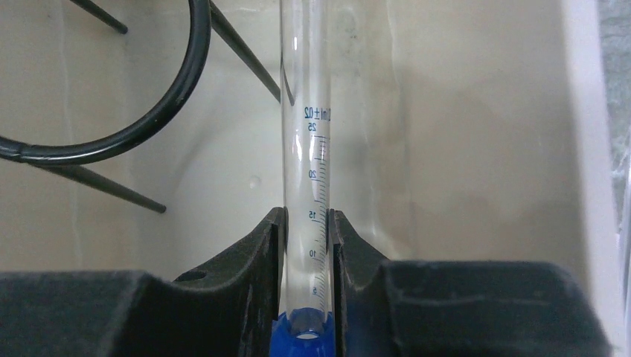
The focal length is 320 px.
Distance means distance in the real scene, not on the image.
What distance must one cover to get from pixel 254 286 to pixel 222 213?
14.0 cm

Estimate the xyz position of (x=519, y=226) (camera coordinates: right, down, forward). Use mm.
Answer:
(69, 17, 112)

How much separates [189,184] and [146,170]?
0.092 ft

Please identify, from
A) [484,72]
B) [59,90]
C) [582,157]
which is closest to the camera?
[582,157]

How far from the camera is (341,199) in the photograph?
0.222 metres

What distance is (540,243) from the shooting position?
0.102 meters

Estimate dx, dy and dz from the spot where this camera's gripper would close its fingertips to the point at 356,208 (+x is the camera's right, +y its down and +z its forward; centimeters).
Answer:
(3.0, 0.3, 7.4)

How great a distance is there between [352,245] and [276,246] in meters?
0.039

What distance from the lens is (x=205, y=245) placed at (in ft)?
0.695

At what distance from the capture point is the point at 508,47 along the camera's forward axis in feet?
0.357

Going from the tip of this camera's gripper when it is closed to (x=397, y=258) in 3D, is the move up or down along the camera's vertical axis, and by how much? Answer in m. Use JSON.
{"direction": "down", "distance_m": 0.039}

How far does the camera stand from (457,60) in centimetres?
14.0

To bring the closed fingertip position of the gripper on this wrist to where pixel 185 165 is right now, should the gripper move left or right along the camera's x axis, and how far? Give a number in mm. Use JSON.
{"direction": "left", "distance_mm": 83}

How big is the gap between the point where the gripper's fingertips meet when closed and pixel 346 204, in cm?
7.7

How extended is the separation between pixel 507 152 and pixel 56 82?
0.251 meters

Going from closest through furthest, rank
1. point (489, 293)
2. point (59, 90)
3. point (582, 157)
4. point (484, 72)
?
point (489, 293), point (582, 157), point (484, 72), point (59, 90)

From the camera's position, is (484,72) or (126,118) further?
(126,118)

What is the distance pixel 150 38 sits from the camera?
210mm

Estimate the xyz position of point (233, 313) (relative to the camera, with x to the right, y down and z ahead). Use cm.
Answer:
(-1.7, 2.6, 6.1)

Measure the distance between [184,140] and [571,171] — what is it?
20.3 centimetres

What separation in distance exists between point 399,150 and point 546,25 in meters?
0.139

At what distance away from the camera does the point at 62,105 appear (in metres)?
0.201

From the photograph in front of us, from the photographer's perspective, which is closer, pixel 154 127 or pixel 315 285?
pixel 154 127

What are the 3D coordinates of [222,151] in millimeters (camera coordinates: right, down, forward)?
(-65, -17, 214)

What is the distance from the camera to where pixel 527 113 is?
0.339ft

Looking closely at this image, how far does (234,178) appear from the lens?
21.5cm

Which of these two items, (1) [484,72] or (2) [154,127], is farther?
(1) [484,72]
